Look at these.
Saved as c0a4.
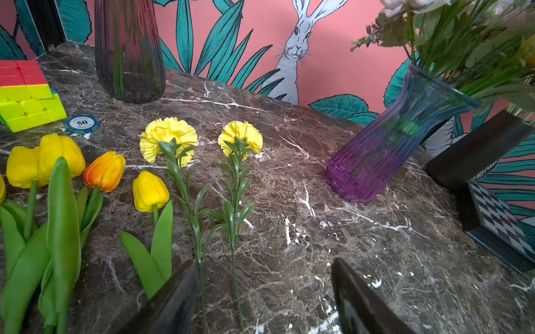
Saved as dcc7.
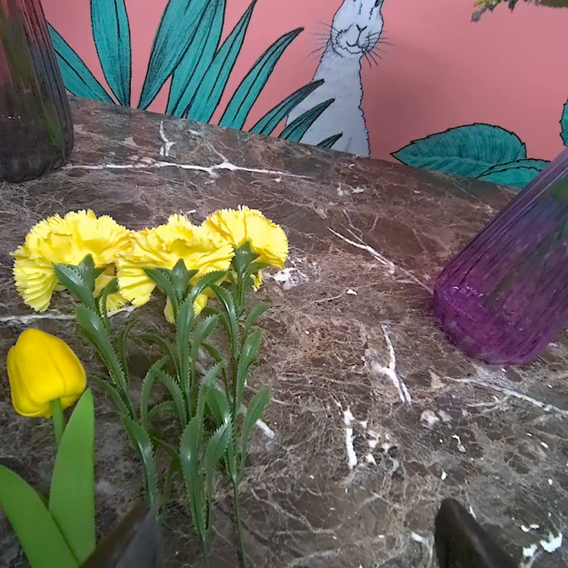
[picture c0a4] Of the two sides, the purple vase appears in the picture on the right.
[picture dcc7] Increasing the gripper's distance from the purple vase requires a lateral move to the left.
